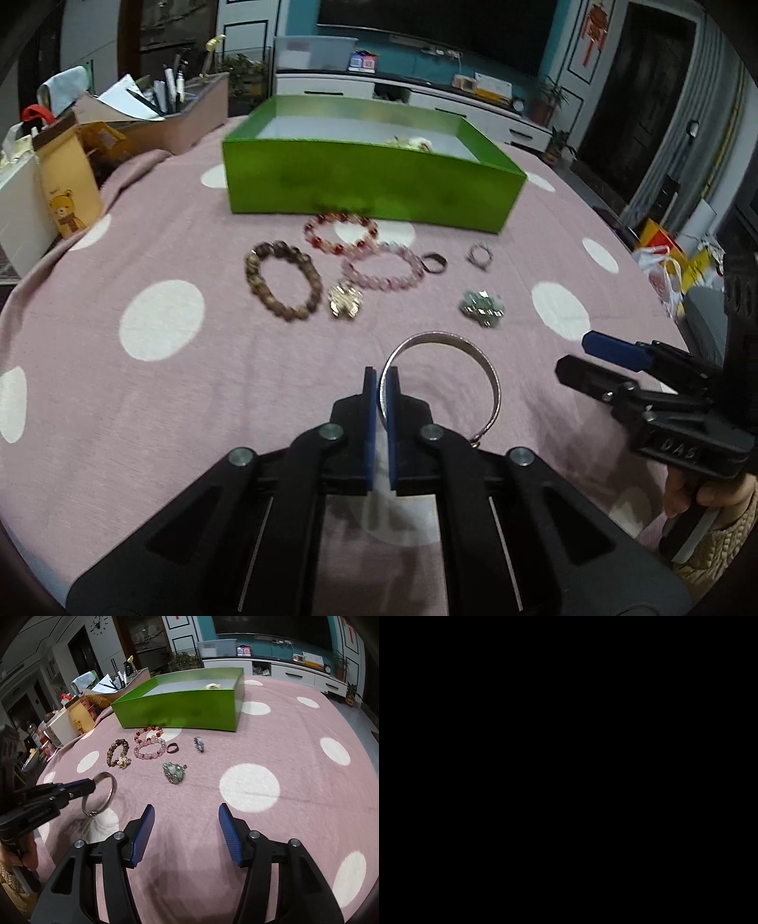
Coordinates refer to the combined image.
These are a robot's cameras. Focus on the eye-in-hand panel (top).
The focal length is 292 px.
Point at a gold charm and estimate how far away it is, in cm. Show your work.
Position in the image: (345, 300)
Opposite edges: (328, 299), (362, 299)
Size in the image = 362 - 328 = 34 px
True size ~ 2.2 cm
Depth = focal length * true size / size in the image = 292 * 2.2 / 34 = 18.9 cm
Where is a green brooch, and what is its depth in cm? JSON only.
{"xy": [482, 308], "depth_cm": 20.0}
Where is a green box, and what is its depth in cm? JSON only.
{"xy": [369, 185], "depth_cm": 23.5}
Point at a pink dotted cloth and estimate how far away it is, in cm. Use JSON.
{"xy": [189, 379], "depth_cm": 14.0}
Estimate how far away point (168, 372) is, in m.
0.138
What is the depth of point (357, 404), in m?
0.094
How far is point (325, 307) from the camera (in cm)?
19.1
